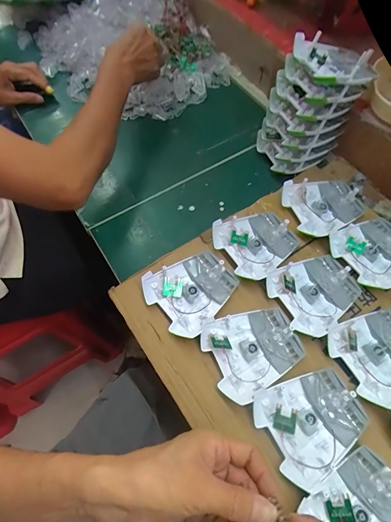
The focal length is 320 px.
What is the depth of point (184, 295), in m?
0.409
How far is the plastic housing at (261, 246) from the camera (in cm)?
45.5
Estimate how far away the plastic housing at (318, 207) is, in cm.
48.1
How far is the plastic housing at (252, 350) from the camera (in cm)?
38.5
